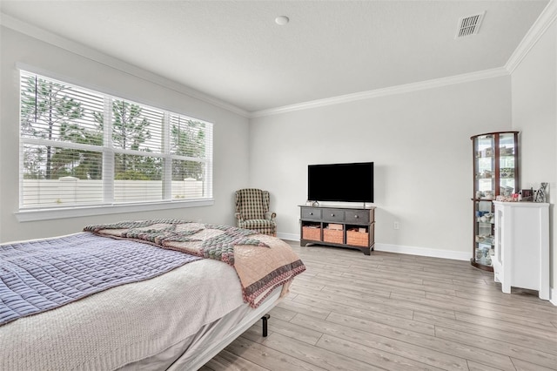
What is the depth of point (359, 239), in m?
4.219
